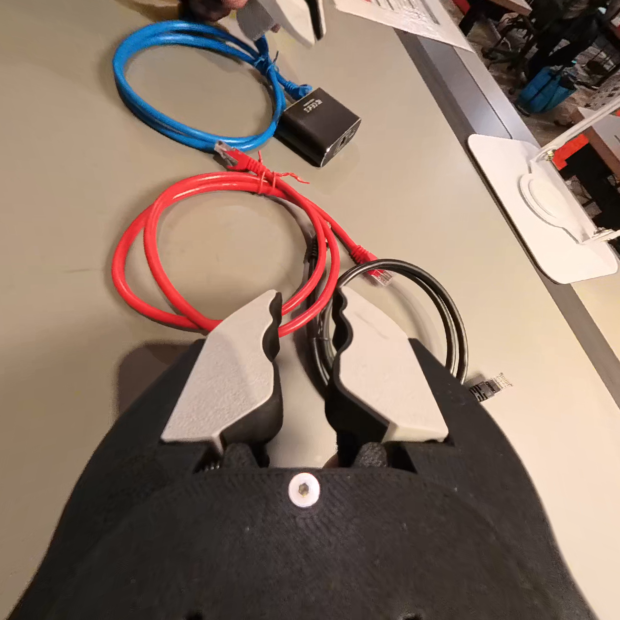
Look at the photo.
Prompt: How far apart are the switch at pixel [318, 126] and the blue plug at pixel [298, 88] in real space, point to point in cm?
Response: approx. 5.8 centimeters

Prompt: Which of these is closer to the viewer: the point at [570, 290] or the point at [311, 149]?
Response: the point at [311, 149]

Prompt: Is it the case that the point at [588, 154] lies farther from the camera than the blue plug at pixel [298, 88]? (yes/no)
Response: yes

